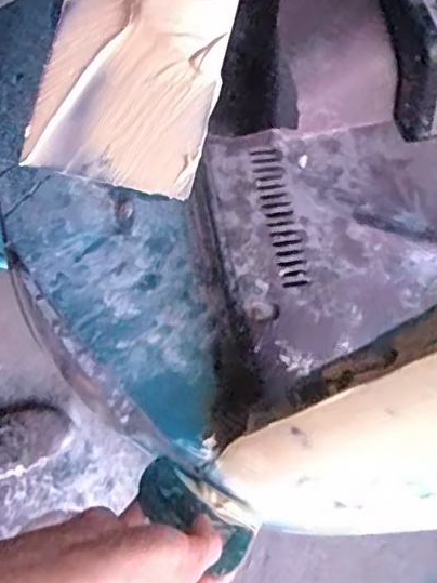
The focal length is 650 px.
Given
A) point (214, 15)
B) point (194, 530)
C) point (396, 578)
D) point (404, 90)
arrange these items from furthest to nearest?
point (396, 578) → point (404, 90) → point (194, 530) → point (214, 15)

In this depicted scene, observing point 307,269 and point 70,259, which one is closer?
point 307,269

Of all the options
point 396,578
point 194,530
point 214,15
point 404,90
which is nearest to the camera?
point 214,15

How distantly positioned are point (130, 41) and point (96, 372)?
14.58 inches

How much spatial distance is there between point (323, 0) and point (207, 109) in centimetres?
37.2

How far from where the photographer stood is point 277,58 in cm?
54.0

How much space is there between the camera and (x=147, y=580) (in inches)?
16.77

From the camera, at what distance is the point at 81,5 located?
0.244m

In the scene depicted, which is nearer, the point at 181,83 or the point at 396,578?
the point at 181,83

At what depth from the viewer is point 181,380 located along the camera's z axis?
0.494 meters

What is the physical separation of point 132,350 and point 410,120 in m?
0.305

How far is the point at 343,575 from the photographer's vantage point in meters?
1.415

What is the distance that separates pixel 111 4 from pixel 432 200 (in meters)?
0.387

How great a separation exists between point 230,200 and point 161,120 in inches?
11.38

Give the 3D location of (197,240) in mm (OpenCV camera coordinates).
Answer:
(-17, -41, 514)

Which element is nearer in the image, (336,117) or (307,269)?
(307,269)

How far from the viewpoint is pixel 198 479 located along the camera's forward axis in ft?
1.805

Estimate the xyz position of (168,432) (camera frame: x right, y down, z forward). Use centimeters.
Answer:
(-3.9, 10.4, 51.1)

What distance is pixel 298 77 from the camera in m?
0.534

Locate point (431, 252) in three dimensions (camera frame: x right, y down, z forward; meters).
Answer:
(0.160, -0.032, 0.515)

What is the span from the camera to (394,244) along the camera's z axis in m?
0.519

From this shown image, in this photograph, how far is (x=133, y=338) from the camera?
0.523 m

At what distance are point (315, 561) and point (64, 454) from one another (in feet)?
1.779
